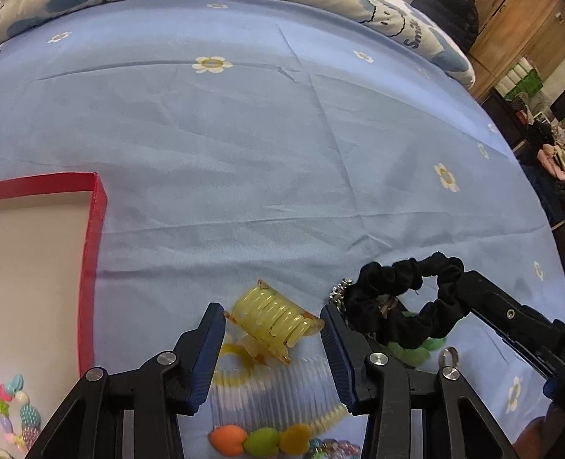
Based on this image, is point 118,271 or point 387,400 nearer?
point 387,400

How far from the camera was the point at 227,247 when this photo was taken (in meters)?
0.155

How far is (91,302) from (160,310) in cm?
4.2

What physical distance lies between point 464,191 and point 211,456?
40.6cm

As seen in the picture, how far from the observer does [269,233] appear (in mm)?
169

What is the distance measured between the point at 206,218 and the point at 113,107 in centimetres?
15.3

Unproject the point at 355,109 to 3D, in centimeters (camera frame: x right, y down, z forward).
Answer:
(9.2, -15.1, 28.4)

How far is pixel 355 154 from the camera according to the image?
9.37 inches

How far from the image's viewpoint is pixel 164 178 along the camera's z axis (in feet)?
0.537

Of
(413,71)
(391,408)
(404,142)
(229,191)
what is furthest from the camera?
(413,71)

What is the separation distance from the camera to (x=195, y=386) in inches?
2.58

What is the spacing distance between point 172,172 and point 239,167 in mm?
50

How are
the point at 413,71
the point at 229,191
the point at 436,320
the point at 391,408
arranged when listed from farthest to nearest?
the point at 413,71 > the point at 229,191 > the point at 436,320 > the point at 391,408

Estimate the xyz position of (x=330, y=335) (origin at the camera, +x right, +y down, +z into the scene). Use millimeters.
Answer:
(21, 44, 100)

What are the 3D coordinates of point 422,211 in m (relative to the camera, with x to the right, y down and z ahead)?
(0.145, -0.020, 0.236)

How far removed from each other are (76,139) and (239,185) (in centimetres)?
15.3

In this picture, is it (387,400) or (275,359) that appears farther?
(275,359)

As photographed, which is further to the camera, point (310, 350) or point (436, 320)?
point (310, 350)

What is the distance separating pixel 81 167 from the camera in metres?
0.145

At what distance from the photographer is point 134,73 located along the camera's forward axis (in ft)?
0.681

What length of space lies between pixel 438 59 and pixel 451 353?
3.286 ft

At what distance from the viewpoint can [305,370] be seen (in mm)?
132

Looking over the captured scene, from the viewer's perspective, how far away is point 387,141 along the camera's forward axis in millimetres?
273
